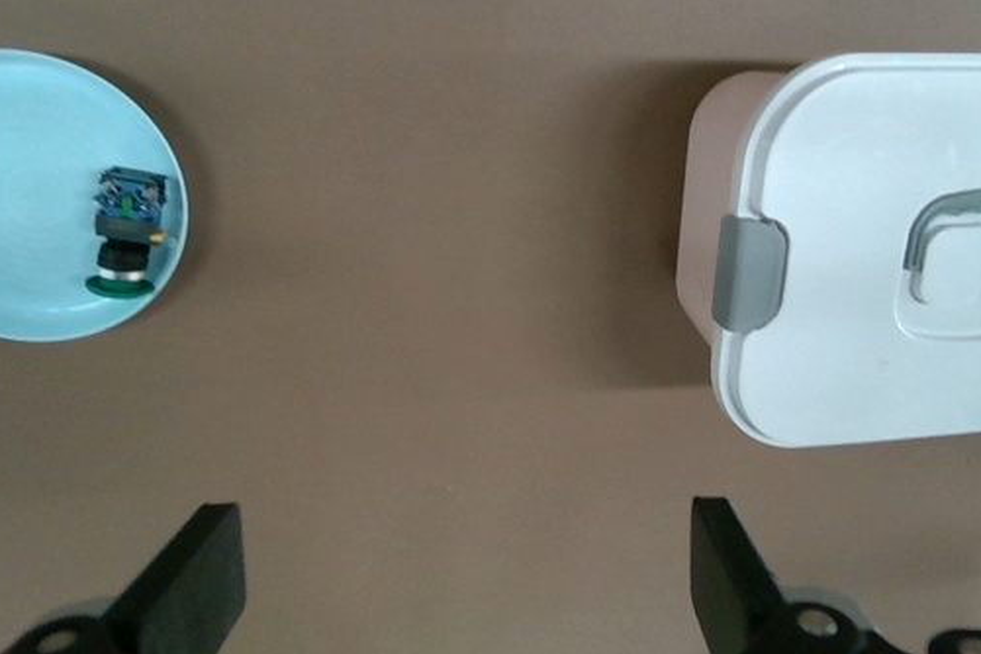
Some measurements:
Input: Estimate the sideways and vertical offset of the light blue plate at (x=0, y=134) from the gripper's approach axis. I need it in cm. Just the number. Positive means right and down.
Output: -30.8, -9.2
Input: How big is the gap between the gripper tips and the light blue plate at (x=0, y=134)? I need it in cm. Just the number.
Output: 44.3
